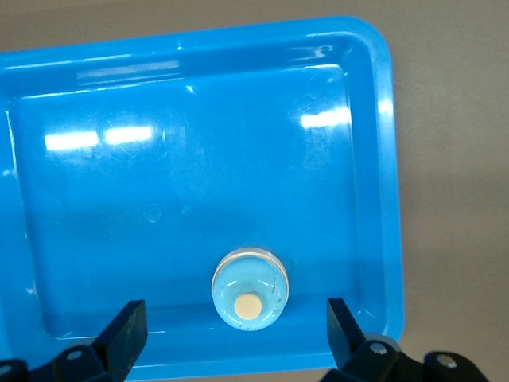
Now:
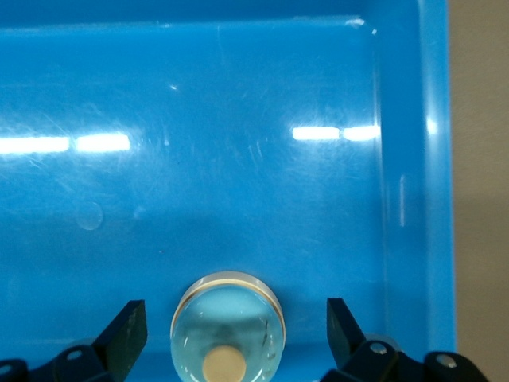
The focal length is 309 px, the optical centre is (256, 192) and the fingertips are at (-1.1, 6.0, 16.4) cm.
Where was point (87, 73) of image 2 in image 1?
[143, 115]
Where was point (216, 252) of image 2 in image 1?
[240, 234]
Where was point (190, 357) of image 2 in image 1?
[226, 302]
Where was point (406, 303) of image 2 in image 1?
[370, 265]
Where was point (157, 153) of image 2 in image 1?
[195, 168]
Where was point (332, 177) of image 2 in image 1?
[318, 179]
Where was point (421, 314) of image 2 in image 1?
[379, 272]
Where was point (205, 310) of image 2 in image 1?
[234, 273]
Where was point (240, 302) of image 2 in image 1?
[257, 267]
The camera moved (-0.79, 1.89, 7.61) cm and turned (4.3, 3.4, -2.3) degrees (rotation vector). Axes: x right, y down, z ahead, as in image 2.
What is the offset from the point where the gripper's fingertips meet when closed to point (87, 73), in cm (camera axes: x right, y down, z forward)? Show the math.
In image 1: (143, 115)
Lens distortion: small
With the camera's turn undone = (143, 115) rotated by (-4.3, -3.4, 2.3) degrees = (127, 133)
Parallax in y = 133 − 73 = 60 px
Pixels from centre = 133 − 192 = -59 px
Depth = (focal length × move down − pixels from centre × move ahead) / parallax = (309 × 1.89 − (-59) × 7.61) / 60 = (584.01 − (-448.99)) / 60 = 1033 / 60 = 17.2 cm
Right of the camera = (x − centre x) × depth / focal length = (87 − 256) × 17.2 / 309 = -9.4 cm
Down from the camera = (y − centre y) × depth / focal length = (73 − 192) × 17.2 / 309 = -6.6 cm
From the fingertips = (right, down, depth) − fingertips = (-9.4, -6.6, 17.2) − (-1.1, 6.0, 16.4) = (-8.3, -12.6, 0.8) cm
Would closing now pinch that exact spot? no
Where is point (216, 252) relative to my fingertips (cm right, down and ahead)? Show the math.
In image 1: (240, 234)
Lens distortion: small
With the camera's turn undone = (240, 234) rotated by (-4.3, -3.4, 2.3) degrees = (219, 257)
Parallax in y = 257 − 252 = 5 px, too small to triangulate
Depth by eye ≈ 17.8 cm
Right of the camera = (x − centre x) × depth / focal length = (216 − 256) × 17.8 / 309 = -2.3 cm
Down from the camera = (y − centre y) × depth / focal length = (252 − 192) × 17.8 / 309 = 3.5 cm
From the fingertips = (right, down, depth) − fingertips = (-2.3, 3.5, 17.8) − (-1.1, 6.0, 16.4) = (-1.2, -2.5, 1.4) cm
Would closing now pinch that exact spot? no
